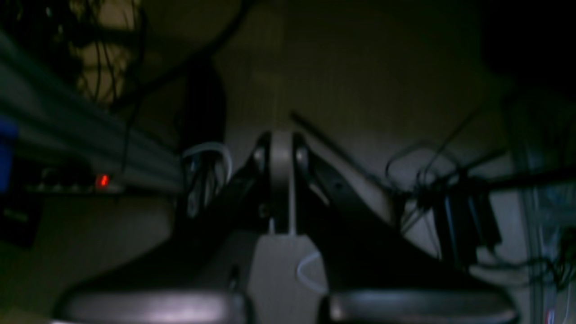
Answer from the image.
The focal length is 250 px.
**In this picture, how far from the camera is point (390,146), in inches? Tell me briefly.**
The estimated depth of point (390,146) from the camera is 24.0 inches.

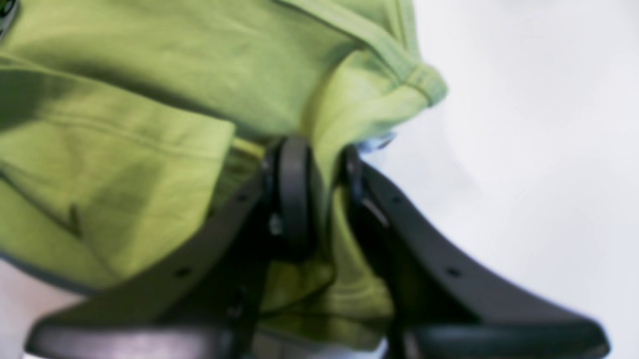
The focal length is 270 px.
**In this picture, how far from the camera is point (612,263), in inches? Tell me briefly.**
The estimated depth of point (612,263) from the camera is 5.2 inches.

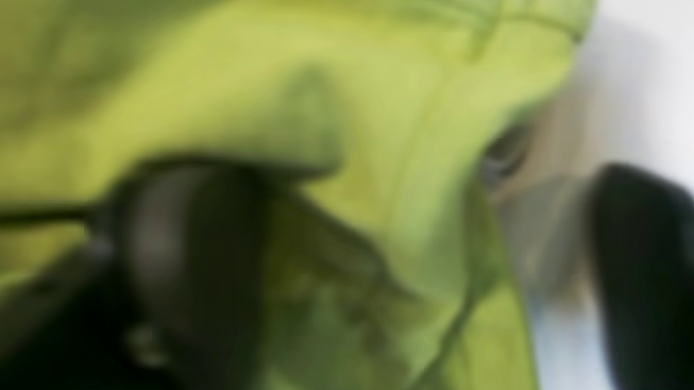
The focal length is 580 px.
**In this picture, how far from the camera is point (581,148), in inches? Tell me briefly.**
The estimated depth of point (581,148) from the camera is 4.7 inches.

